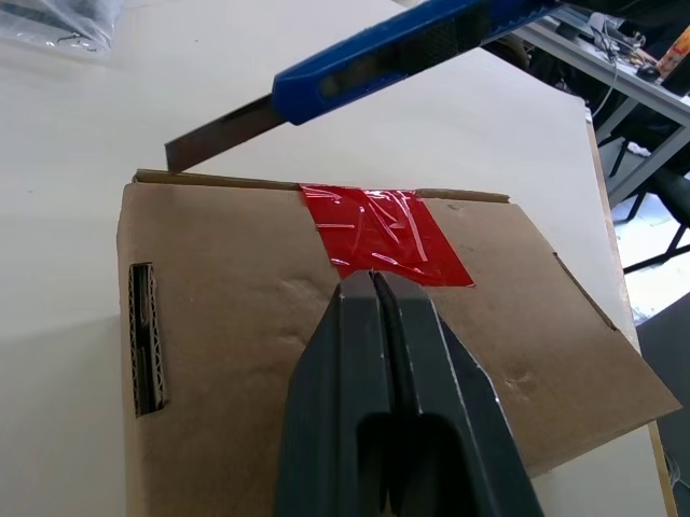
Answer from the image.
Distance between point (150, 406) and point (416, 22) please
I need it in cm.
10 centimeters
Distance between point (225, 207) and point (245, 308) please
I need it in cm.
4 centimeters
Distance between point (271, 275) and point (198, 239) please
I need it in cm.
2 centimeters
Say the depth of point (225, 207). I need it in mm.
124 millimeters
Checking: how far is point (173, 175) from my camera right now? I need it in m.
0.12 meters
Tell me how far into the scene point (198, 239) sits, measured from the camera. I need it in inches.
4 inches
